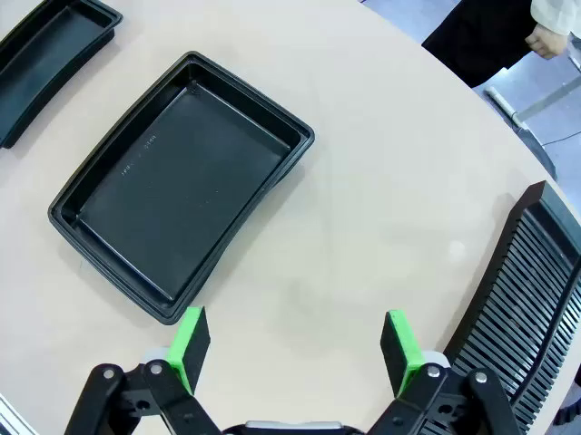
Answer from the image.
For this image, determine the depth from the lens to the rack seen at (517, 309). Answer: 27.0 centimeters
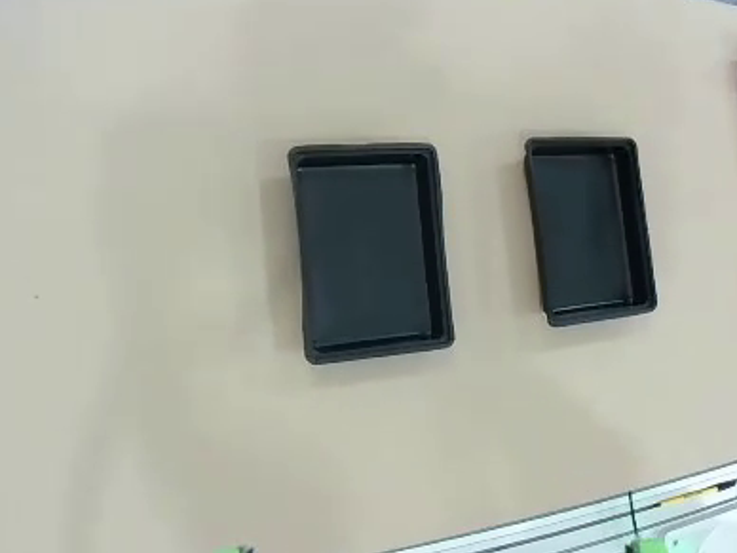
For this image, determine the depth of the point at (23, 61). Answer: 55.9 centimeters
